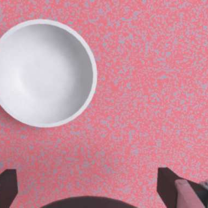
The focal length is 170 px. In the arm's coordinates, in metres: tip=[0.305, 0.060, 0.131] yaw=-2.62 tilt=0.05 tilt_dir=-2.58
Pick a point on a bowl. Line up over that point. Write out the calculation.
Bowl: at (43, 73)
Where the gripper would land: (84, 152)
Gap right in the picture ≈ -0.035 m
Gap up in the picture ≈ 0.074 m
Picture right, in the arm's axes = (cos(yaw), sin(yaw)) = (cos(-2.62), sin(-2.62)) = (-0.867, -0.498)
Picture up, in the arm's axes = (-sin(yaw), cos(yaw)) = (0.498, -0.867)
Move = gap right × picture right + gap up × picture up = -0.035 × (-0.867, -0.498) + 0.074 × (0.498, -0.867) = (0.067, -0.047) m
Goal = tip + move = (0.305, 0.060) + (0.067, -0.047) = (0.372, 0.013) m
Distance to move = √(0.067² + (-0.047)²) = 0.082 m
Lined up before the move (within 0.02 m)? 0.082 ≥ 0.02, so no
